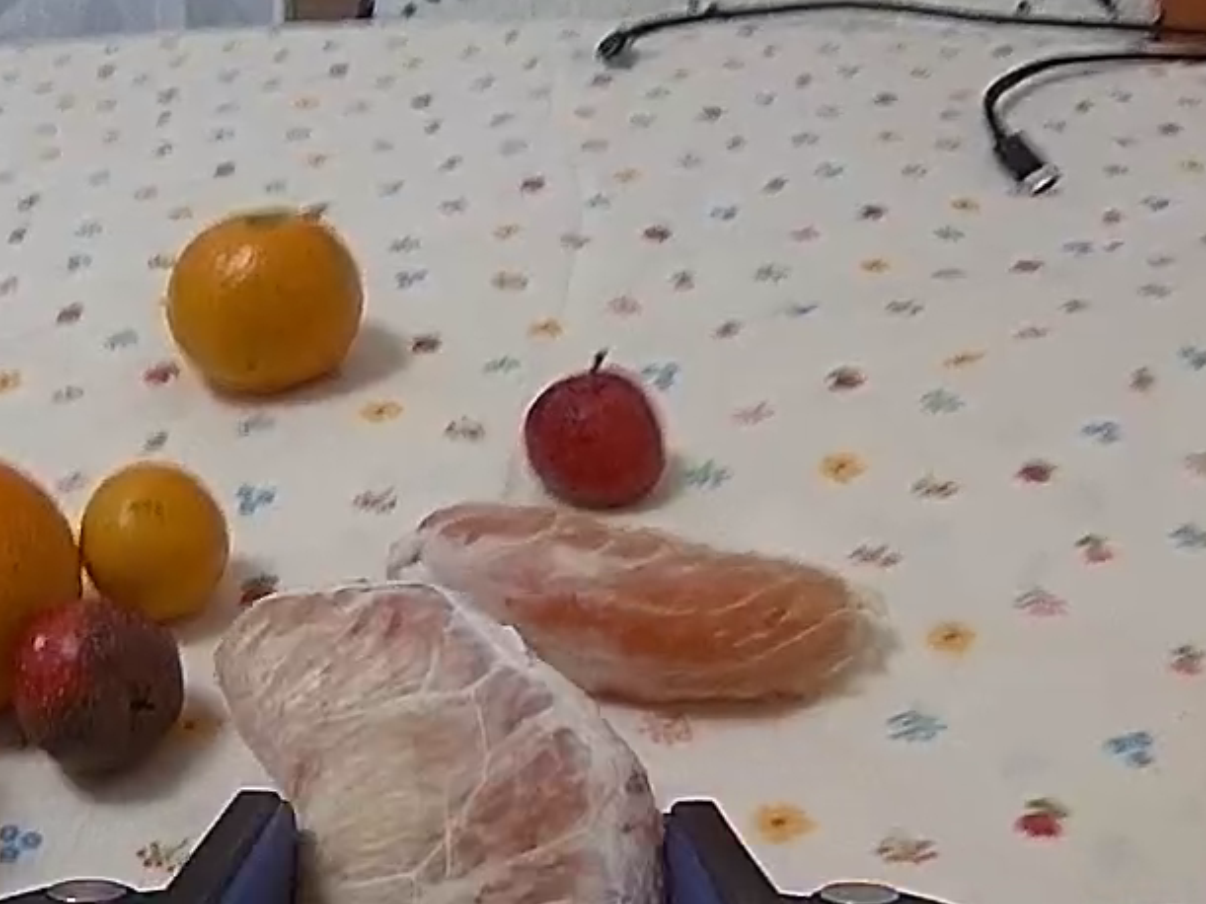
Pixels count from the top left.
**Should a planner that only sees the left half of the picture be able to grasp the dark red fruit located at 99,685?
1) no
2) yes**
2) yes

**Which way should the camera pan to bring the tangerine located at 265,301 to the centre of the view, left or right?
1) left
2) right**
1) left

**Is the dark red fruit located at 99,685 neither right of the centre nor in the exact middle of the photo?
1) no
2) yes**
2) yes

